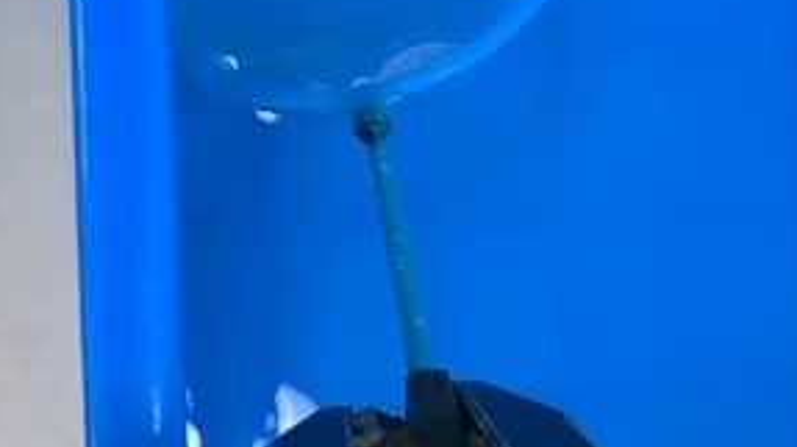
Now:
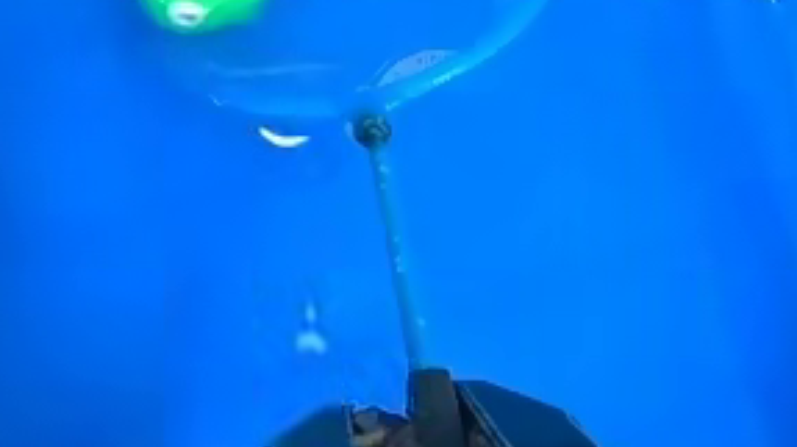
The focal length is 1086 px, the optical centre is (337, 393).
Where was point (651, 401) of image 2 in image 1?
out of view
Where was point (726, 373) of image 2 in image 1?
out of view
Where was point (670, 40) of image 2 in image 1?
out of view
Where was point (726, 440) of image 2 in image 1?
out of view
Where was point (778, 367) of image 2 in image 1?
out of view
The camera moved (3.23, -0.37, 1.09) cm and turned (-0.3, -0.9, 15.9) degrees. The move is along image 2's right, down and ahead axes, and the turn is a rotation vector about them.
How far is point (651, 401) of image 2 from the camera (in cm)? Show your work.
Match in image 1: out of view, so can't triangulate
Estimated depth: about 19.2 cm
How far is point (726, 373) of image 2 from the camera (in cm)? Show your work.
Match in image 1: out of view, so can't triangulate
Estimated depth: about 19.7 cm
